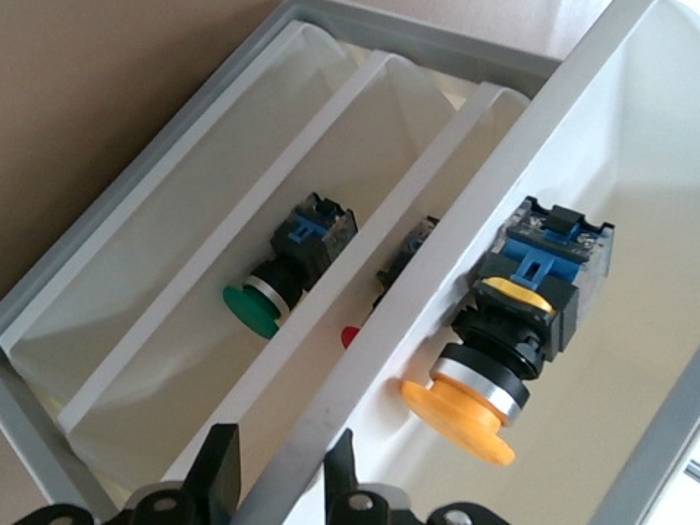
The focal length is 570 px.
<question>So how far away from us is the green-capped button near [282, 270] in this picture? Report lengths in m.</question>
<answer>0.295</answer>
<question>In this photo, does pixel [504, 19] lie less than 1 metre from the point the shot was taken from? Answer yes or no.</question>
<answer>yes</answer>
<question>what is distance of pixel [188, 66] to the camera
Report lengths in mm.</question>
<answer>315</answer>
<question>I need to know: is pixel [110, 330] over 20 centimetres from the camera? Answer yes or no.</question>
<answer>yes</answer>
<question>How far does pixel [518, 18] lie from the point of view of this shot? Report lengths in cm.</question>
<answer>56.5</answer>
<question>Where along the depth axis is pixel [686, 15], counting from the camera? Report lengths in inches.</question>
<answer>7.7</answer>
